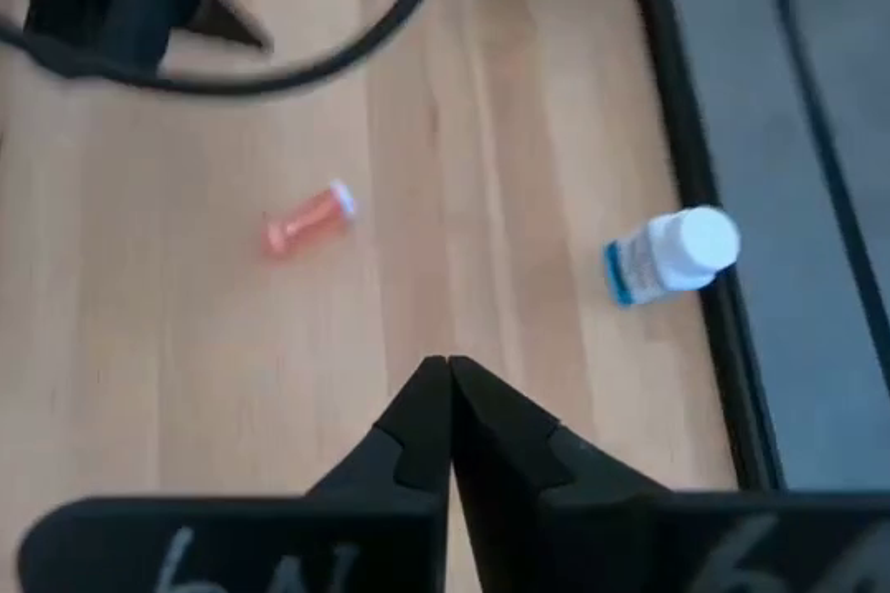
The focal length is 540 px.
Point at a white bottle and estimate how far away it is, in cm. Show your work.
Pixel: (671, 256)
Edge pixels: (605, 272), (740, 236)
Size in pixels = sqrt((740 - 605)^2 + (272 - 236)^2) = 140 px
True size: about 8.8 cm
Depth = focal length * true size / size in pixels = 540 * 8.8 / 140 = 33.9 cm
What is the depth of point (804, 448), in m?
1.31
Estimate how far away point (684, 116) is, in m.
0.42
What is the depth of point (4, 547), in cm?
28.8
